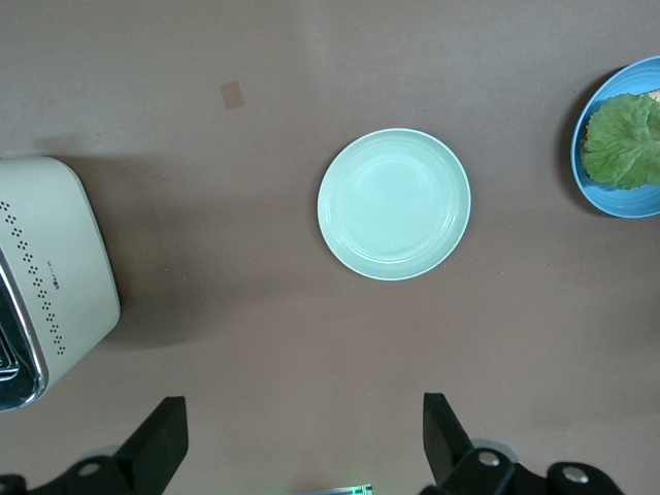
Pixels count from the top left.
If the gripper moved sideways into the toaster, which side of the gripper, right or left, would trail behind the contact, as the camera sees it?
right

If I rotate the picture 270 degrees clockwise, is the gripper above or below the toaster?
above

